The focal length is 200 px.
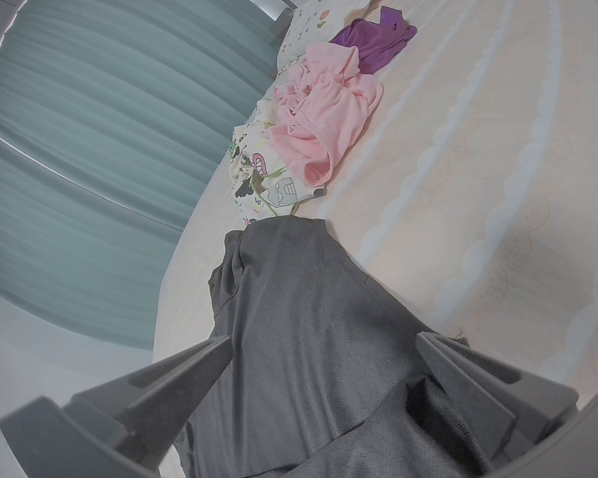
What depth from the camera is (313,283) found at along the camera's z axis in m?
0.187

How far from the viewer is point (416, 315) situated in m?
0.115

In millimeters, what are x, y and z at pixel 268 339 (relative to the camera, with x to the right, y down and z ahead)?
(-34, 108, 206)

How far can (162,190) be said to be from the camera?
1325 millimetres

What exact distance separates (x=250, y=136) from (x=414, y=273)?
304mm

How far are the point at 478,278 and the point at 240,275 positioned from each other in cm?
28.6

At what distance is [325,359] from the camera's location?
14.7 centimetres

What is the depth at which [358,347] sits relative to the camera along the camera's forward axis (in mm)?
131

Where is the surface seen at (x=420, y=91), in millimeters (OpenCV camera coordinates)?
(135, -170, 175)

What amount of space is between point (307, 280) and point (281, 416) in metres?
0.134

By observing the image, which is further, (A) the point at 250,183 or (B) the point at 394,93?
(A) the point at 250,183

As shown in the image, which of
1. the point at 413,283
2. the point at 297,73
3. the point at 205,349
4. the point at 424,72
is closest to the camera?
the point at 205,349

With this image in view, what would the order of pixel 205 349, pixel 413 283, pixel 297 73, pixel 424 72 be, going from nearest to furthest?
pixel 205 349 < pixel 413 283 < pixel 424 72 < pixel 297 73

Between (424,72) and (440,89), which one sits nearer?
(440,89)

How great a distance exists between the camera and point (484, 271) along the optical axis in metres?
0.091

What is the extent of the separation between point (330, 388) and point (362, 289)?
81 mm

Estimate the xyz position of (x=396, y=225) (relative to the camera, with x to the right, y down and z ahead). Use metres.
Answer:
(0.078, -0.011, 0.151)

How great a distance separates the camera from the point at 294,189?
0.789 feet

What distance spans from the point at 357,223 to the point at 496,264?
11.7 centimetres

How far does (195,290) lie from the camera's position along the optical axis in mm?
508

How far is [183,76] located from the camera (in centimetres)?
102.2

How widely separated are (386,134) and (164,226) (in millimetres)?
1711

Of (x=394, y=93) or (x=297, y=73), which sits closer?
(x=394, y=93)
